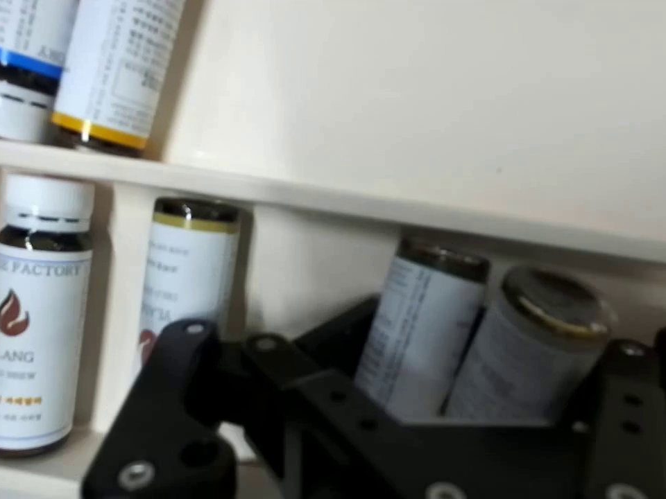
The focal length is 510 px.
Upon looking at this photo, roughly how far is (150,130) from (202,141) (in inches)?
0.56

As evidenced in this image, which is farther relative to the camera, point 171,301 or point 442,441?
point 171,301

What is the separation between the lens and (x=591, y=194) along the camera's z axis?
0.137m

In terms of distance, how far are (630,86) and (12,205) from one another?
16.0 centimetres

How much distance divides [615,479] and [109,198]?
134mm

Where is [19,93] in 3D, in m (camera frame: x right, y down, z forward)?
(-0.075, -0.037, 0.120)

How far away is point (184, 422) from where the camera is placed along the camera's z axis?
9.1 cm

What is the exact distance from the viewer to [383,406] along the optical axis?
125 mm

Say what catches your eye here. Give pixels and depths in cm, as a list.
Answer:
- white-capped bottle (37,326): 12.9 cm

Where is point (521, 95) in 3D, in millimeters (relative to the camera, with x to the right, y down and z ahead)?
(49, -40, 135)

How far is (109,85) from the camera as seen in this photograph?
12.0 cm

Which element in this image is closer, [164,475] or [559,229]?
[164,475]

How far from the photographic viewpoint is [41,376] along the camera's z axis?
13.3 cm

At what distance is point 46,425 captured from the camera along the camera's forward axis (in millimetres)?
136

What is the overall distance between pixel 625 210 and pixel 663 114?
2.6cm

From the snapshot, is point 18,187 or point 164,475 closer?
point 164,475

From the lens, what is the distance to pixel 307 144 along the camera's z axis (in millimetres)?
141

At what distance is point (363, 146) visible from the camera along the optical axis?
0.459 feet
